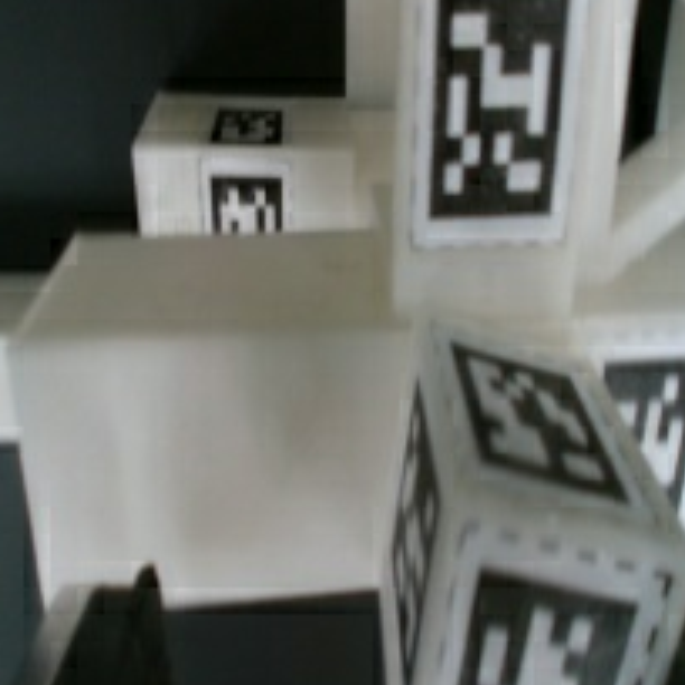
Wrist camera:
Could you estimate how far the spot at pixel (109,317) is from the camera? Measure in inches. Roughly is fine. approx. 4 in
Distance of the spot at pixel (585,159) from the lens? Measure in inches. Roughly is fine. approx. 3 in
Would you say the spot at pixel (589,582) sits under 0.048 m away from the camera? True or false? false
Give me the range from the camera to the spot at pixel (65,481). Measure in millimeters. approx. 94 mm
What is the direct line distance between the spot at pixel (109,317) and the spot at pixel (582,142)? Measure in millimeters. approx. 81 mm
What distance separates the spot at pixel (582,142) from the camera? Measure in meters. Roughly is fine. approx. 0.09 m
